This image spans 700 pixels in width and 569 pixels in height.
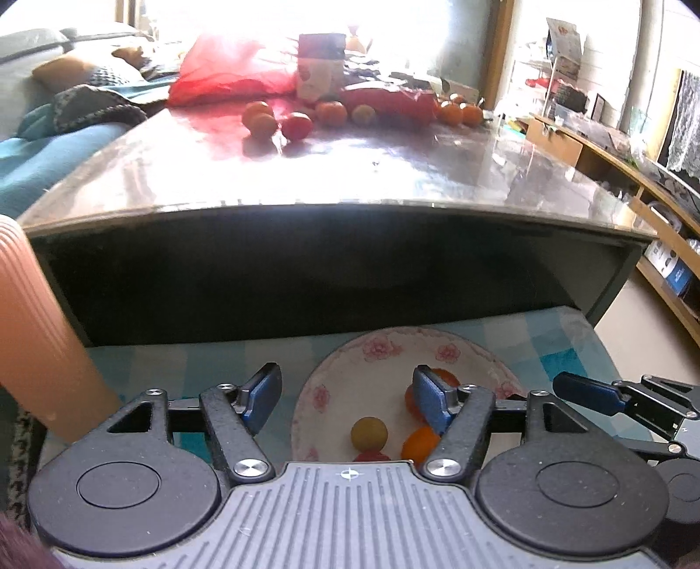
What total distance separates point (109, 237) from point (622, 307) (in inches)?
50.71

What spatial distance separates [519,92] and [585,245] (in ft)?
6.721

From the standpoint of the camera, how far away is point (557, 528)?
0.038 m

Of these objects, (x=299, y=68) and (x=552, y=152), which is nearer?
(x=299, y=68)

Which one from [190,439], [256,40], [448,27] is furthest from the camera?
[448,27]

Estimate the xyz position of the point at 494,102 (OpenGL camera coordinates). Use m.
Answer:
(1.106, 1.482, -2.003)

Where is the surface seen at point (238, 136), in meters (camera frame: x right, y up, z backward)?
(-0.110, 0.159, -0.284)

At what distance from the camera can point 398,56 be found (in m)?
2.079

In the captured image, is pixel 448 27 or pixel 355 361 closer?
pixel 355 361

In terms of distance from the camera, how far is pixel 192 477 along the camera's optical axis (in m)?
0.055

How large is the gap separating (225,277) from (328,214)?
0.087m

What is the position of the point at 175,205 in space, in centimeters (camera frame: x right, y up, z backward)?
(-10.1, 5.3, -16.7)

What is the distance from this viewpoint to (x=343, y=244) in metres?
0.213

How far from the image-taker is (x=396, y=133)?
0.332 metres

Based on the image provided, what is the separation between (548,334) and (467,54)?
2.751 m

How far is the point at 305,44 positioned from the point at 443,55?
2.376 m

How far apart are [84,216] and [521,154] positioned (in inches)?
18.90

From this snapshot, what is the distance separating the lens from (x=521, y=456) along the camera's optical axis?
6.0 centimetres

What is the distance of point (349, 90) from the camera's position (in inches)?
13.61

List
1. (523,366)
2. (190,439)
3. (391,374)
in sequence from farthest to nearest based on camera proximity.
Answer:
(523,366) > (391,374) > (190,439)

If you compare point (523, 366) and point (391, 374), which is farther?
point (523, 366)

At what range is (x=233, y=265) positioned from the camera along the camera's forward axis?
211 mm

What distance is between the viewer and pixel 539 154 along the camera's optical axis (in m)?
0.402
